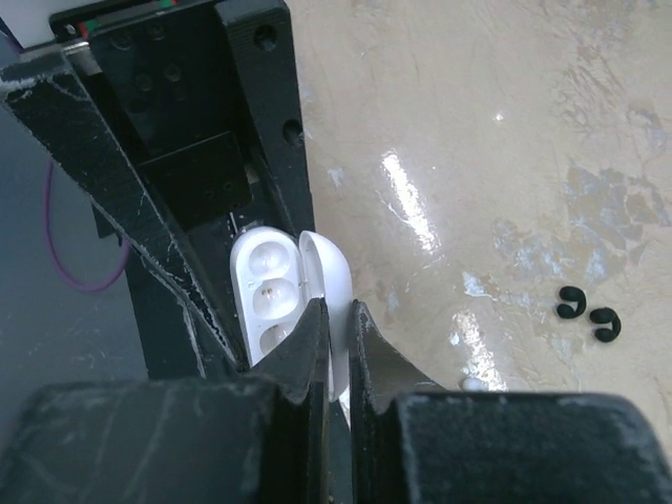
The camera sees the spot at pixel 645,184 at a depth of 35.0 cm.
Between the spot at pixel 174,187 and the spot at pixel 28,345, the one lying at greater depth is the spot at pixel 28,345.
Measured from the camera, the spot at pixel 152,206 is 14.0 cm away.
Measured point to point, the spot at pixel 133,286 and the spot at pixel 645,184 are 46.4 cm apart.
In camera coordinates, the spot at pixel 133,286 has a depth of 38.2 cm.
